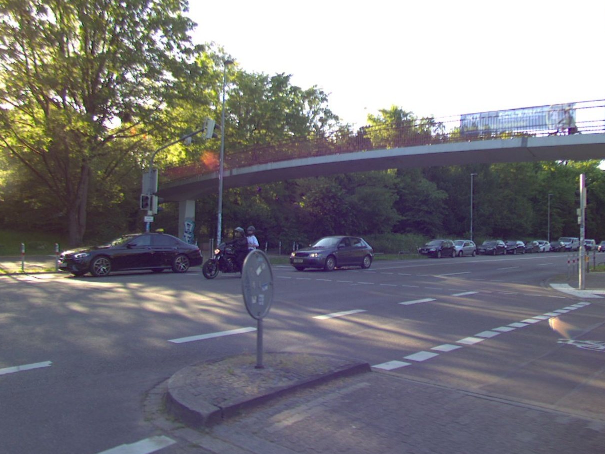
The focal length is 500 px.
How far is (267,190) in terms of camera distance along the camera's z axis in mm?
47011

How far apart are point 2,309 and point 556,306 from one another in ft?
36.1

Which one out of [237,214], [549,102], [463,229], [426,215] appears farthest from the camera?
[463,229]

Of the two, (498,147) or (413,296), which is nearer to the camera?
(413,296)

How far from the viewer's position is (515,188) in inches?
2570

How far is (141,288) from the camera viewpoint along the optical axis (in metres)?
12.3

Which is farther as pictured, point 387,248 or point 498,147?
point 387,248

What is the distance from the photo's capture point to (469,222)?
54.7 metres

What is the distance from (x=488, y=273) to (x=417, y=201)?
1260 inches

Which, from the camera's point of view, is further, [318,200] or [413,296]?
[318,200]

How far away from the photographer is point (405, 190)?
52.2 meters

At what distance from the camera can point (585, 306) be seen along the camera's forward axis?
35.9 ft

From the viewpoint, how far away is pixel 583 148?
19936 millimetres

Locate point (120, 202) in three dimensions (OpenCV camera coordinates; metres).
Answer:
(-13.95, -1.85, 39.34)

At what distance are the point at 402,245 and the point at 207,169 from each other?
18.3m

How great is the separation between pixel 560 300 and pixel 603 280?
216 inches

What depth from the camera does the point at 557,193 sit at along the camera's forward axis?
7730 cm

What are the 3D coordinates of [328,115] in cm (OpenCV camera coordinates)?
(379, -1538, 7065)

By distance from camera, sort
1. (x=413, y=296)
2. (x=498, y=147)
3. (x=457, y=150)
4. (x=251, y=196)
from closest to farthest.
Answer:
(x=413, y=296), (x=498, y=147), (x=457, y=150), (x=251, y=196)

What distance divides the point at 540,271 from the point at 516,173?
4839cm

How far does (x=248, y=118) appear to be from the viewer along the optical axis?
43942mm

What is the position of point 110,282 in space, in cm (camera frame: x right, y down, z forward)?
(-485, 137, 1304)

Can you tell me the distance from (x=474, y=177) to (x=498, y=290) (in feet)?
166
